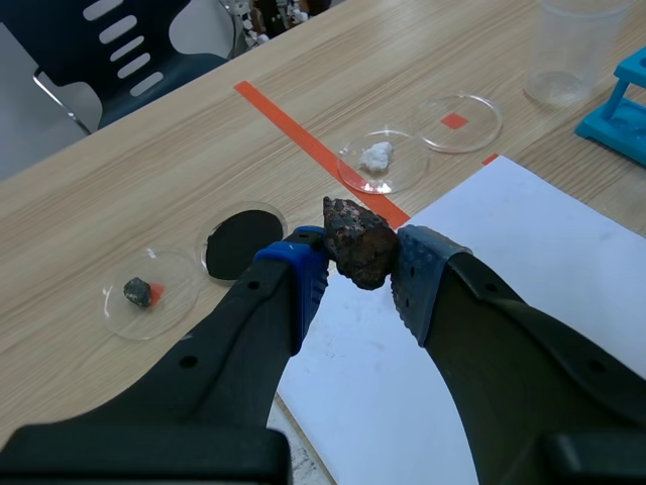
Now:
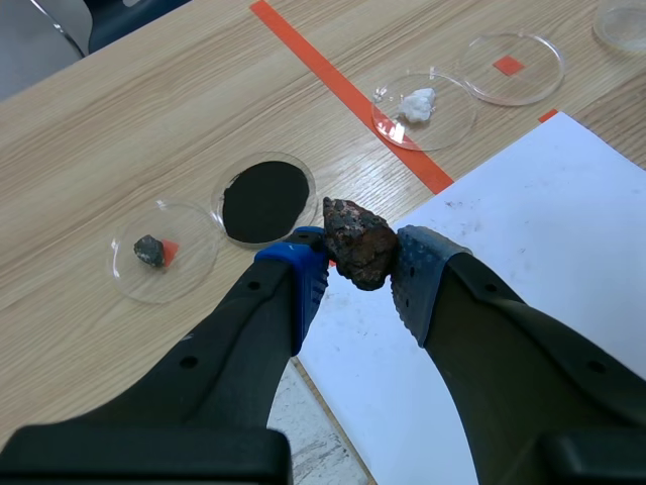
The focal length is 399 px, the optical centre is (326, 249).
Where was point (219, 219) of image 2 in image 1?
[202, 262]
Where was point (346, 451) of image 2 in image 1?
[314, 464]
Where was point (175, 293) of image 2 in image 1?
[159, 329]
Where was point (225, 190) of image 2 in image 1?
[208, 237]
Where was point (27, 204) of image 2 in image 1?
[30, 259]
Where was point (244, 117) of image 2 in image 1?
[227, 175]
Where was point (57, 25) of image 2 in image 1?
[70, 114]
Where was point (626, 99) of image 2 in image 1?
[556, 142]
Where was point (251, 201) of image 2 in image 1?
[231, 245]
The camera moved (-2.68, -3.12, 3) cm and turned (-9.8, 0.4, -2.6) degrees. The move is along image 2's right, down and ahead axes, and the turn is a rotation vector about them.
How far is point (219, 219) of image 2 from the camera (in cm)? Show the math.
Match in image 1: (202, 262)
Lens distortion: small
Corrected for the turn = (202, 262) rotated by (9.8, -0.4, 2.6) degrees = (199, 188)
Parallax in y = 188 - 219 = -31 px
Pixels from centre = 188 - 249 = -61 px
Depth = (focal length * move down - pixels from centre * move ahead) / parallax = (399 * (-3.12) - (-61) * 3) / (-31) = (-1244.88 - (-183)) / (-31) = -1061.88 / (-31) = 34.3 cm
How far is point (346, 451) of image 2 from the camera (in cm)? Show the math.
Match in image 1: (314, 464)
Lens distortion: small
Corrected for the turn = (314, 464) rotated by (9.8, -0.4, 2.6) degrees = (305, 382)
Parallax in y = 382 - 451 = -69 px
Pixels from centre = 382 - 249 = 133 px
Depth = (focal length * move down - pixels from centre * move ahead) / parallax = (399 * (-3.12) - 133 * 3) / (-69) = (-1244.88 - 399) / (-69) = -1643.88 / (-69) = 23.8 cm
